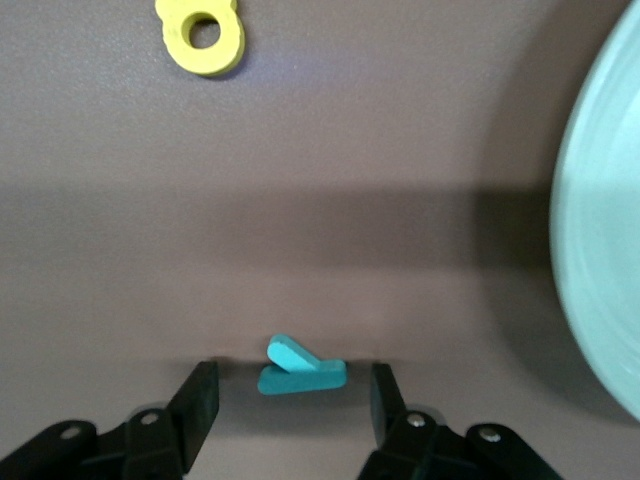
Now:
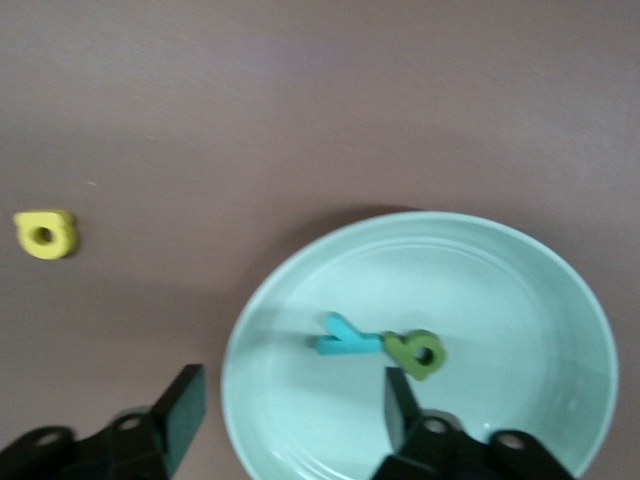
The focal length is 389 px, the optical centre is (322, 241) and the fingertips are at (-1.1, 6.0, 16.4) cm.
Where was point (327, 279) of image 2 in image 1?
out of view
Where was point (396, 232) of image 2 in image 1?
out of view
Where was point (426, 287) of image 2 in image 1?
out of view
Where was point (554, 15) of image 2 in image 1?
out of view
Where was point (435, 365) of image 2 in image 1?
out of view
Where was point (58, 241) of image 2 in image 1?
[223, 40]
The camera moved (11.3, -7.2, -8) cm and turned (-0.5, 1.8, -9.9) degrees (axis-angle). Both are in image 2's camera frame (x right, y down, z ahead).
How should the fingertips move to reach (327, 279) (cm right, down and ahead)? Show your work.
In image 1: out of view, so can't triangulate
Depth by eye ≈ 19.9 cm
Right of the camera = (x − centre x) × depth ÷ focal length = (327 − 322) × 19.9 ÷ 389 = 0.3 cm
Down from the camera = (y − centre y) × depth ÷ focal length = (279 − 241) × 19.9 ÷ 389 = 1.9 cm
Offset = (right, down, depth) − fingertips = (0.3, 1.9, 19.9) − (-1.1, 6.0, 16.4) = (1.4, -4.1, 3.5) cm
Is that point where the fingertips would close? no
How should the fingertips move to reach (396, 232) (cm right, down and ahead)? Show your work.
In image 1: out of view, so can't triangulate
Depth by eye ≈ 18.7 cm
Right of the camera = (x − centre x) × depth ÷ focal length = (396 − 322) × 18.7 ÷ 389 = 3.6 cm
Down from the camera = (y − centre y) × depth ÷ focal length = (232 − 241) × 18.7 ÷ 389 = -0.4 cm
Offset = (right, down, depth) − fingertips = (3.6, -0.4, 18.7) − (-1.1, 6.0, 16.4) = (4.7, -6.4, 2.3) cm
Is that point where the fingertips would close? no
